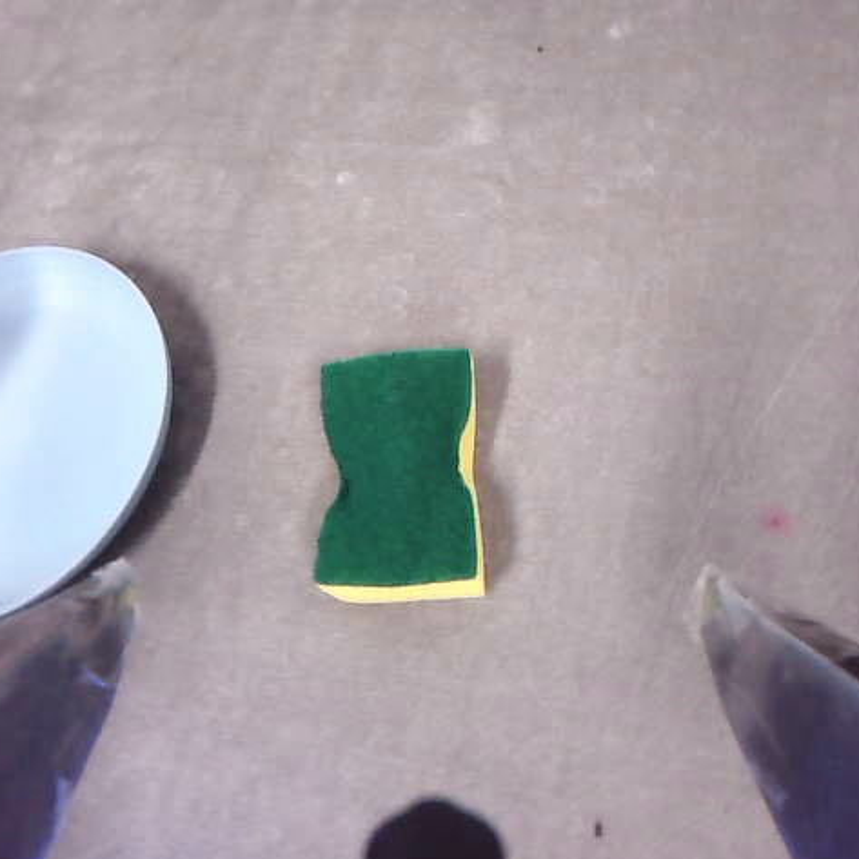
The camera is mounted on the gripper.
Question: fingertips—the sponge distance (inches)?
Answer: 7

